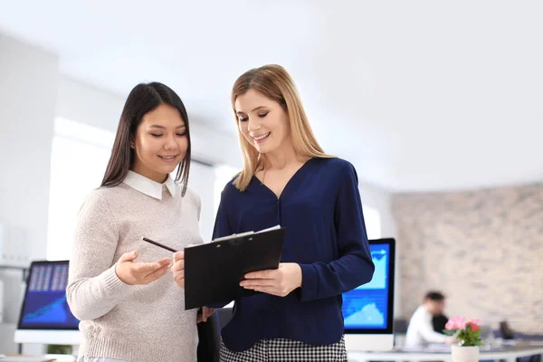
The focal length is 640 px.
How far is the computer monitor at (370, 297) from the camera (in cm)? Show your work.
Edges: (370, 240), (367, 350)
Physical size ≈ 38.9 cm
Apparent size = sqrt((370 - 367)^2 + (350 - 240)^2) = 110 px
Depth = focal length * physical size / apparent size = 640 * 38.9 / 110 = 226.3 cm
